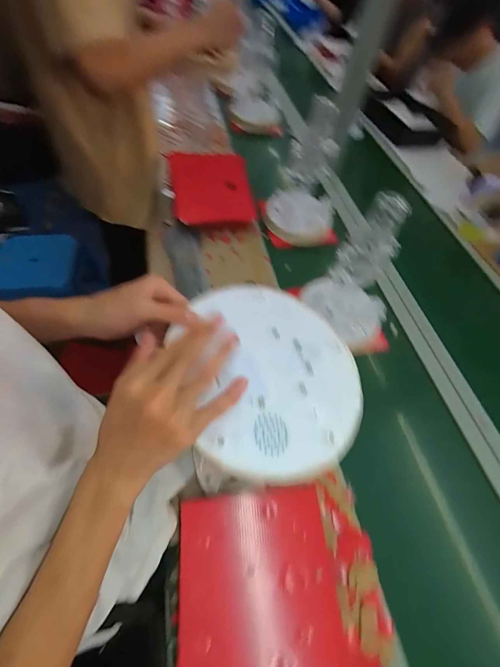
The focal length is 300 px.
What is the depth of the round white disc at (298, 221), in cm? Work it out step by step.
Endpoints: (263, 217), (333, 217)
Physical size ≈ 21.7 cm
Size in pixels = 333 - 263 = 70 px
Depth = focal length × physical size / size in pixels = 300 × 21.7 / 70 = 93.0 cm
